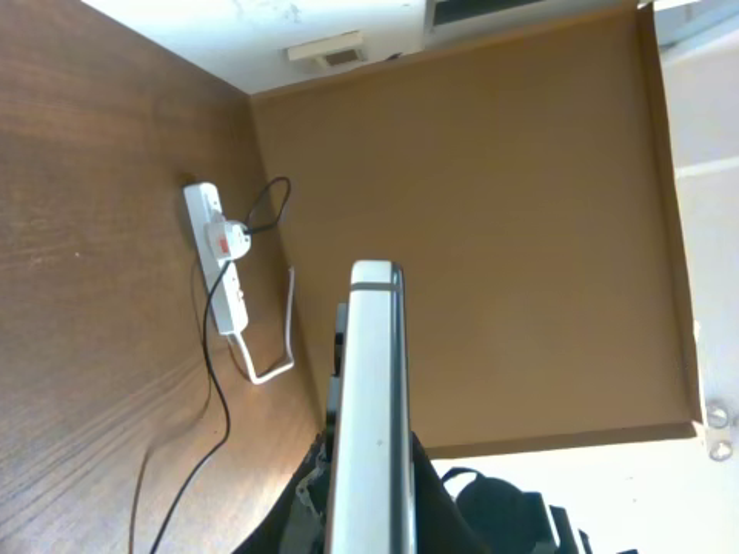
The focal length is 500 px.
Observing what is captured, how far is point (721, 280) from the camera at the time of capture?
238.4 centimetres

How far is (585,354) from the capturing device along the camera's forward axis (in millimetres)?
1007

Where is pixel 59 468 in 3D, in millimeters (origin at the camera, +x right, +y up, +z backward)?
(-229, -142, -369)

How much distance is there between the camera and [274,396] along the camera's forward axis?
33.28 inches

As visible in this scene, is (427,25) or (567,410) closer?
(427,25)

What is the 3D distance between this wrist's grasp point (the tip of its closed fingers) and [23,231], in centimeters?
39.1

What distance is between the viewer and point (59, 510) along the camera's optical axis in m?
0.362

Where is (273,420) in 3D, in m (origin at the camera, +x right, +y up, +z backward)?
(-0.156, -0.235, -0.817)

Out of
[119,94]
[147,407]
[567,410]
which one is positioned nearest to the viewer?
[147,407]

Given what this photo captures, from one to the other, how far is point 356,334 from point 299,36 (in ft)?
2.470

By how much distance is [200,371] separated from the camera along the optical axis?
610mm

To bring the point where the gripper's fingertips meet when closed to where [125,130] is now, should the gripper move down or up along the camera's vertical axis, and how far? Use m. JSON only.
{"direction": "up", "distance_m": 0.193}

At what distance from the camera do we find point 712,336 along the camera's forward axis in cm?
243.5

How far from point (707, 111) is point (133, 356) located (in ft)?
7.828

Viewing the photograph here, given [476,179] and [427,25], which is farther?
[476,179]

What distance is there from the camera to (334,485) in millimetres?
68

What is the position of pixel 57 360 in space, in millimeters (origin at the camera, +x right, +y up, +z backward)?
(-240, -65, -387)

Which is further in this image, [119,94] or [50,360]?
[119,94]

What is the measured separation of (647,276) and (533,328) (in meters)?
0.243

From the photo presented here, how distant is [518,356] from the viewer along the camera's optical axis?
1.024m

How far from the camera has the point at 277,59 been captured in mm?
824

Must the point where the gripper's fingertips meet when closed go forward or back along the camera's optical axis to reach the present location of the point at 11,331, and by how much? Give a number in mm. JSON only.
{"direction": "forward", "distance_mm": 255}

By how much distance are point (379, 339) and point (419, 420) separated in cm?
103.8

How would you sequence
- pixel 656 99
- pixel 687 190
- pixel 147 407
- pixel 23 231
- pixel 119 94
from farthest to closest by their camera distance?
pixel 687 190 > pixel 656 99 > pixel 119 94 > pixel 147 407 > pixel 23 231

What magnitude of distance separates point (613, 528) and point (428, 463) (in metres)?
3.176

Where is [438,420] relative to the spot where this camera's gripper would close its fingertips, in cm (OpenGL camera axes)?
(14.7, -27.4, -97.3)

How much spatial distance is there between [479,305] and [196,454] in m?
0.637
